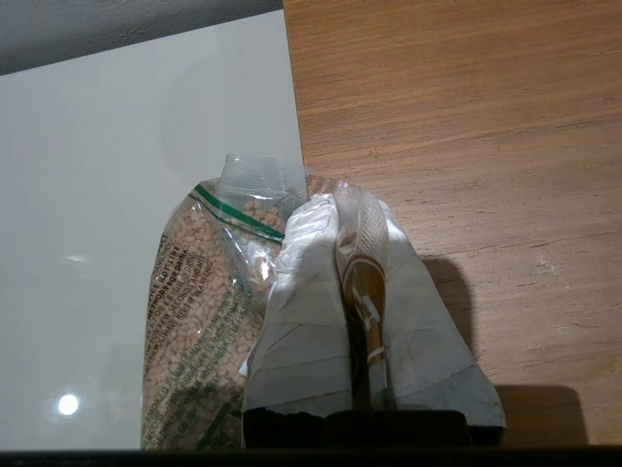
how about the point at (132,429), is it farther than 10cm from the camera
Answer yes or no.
Yes.

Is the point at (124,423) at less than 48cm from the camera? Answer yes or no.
Yes.

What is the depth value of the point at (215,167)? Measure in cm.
26.7cm.

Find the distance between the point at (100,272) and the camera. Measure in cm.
26.6cm.

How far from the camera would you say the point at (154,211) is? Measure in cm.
26.8cm.

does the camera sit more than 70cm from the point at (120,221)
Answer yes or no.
No.

